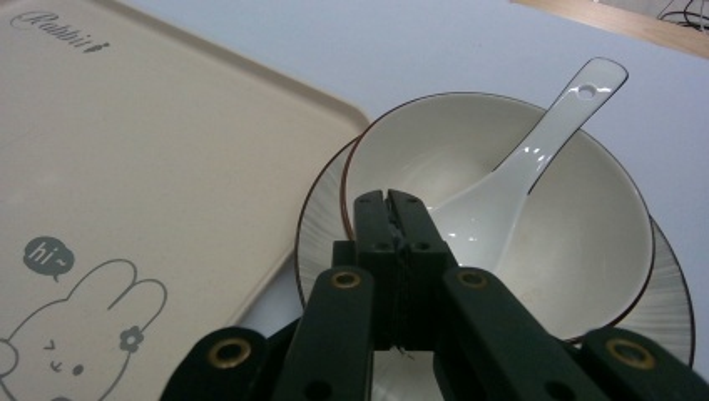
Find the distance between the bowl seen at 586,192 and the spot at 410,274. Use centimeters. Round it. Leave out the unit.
12
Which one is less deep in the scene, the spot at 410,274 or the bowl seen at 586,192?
spot at 410,274
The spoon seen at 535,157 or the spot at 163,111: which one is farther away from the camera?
spot at 163,111
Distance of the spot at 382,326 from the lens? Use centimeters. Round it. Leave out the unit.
8
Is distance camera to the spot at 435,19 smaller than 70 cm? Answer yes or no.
Yes.
